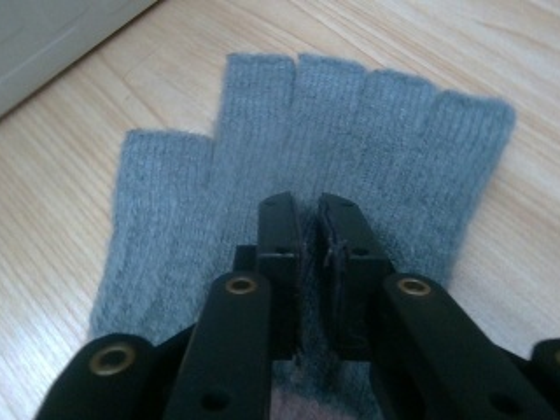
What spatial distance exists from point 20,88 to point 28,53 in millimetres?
13

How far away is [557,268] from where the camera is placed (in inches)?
4.58

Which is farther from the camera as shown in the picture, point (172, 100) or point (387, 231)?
point (172, 100)

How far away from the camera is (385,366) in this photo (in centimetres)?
7.0

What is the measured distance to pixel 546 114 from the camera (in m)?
0.136

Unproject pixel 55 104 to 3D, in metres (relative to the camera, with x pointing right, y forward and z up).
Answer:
(-0.081, 0.134, 0.038)

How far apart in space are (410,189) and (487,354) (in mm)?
62

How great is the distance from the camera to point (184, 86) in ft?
0.451

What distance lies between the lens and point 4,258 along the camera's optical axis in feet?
0.372

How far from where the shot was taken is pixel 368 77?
0.135 m

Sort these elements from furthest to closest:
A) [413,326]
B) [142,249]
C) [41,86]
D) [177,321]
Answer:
[41,86] → [142,249] → [177,321] → [413,326]

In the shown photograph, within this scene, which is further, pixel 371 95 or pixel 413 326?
pixel 371 95

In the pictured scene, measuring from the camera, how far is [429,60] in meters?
0.144

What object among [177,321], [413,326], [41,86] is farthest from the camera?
[41,86]

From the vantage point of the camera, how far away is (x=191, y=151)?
0.371 feet

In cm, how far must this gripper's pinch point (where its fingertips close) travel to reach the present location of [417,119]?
5.0

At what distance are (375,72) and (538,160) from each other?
0.062 metres

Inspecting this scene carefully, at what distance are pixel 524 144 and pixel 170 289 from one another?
0.124 m

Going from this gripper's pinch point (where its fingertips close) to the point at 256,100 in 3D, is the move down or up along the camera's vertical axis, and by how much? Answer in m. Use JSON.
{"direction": "up", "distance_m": 0.043}

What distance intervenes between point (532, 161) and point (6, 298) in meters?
0.172

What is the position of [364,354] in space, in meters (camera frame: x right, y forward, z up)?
(0.018, 0.080, -0.030)

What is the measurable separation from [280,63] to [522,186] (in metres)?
0.092

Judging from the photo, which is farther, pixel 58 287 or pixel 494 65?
pixel 494 65

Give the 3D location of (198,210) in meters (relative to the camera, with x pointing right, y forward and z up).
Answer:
(-0.022, 0.100, 0.000)

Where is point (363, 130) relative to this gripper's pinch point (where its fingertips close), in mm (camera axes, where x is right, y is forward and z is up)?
(20, 1, 30)

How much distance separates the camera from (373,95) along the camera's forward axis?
0.120m

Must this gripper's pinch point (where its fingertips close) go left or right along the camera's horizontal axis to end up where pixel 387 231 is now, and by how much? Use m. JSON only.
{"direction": "right", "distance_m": 0.023}
